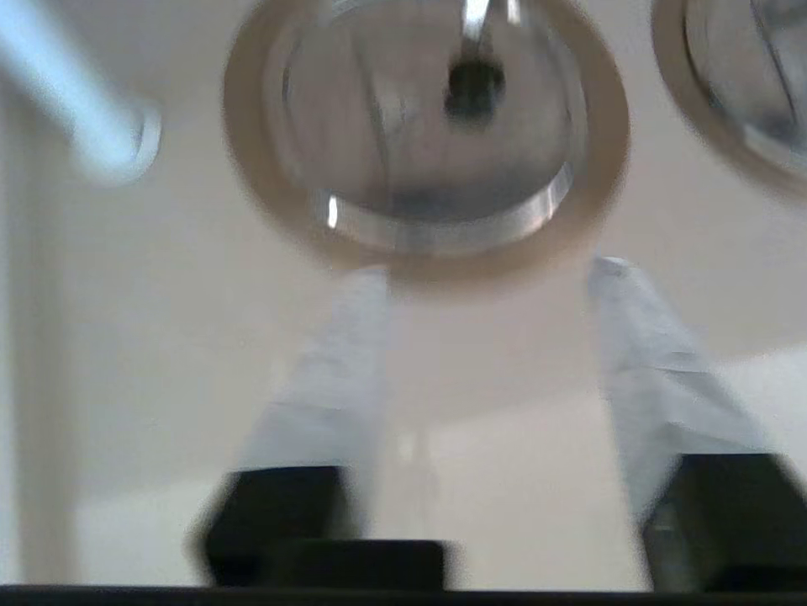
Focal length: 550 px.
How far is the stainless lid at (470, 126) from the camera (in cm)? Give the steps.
Actual span: about 24.1 cm
Edges: (271, 126), (584, 126)
Span in the image = 584 - 271 = 313 px
Distance = focal length * actual span / span in the image = 550 * 24.1 / 313 = 42.3 cm
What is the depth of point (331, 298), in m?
0.371
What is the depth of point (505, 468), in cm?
36.1
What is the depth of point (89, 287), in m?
0.357
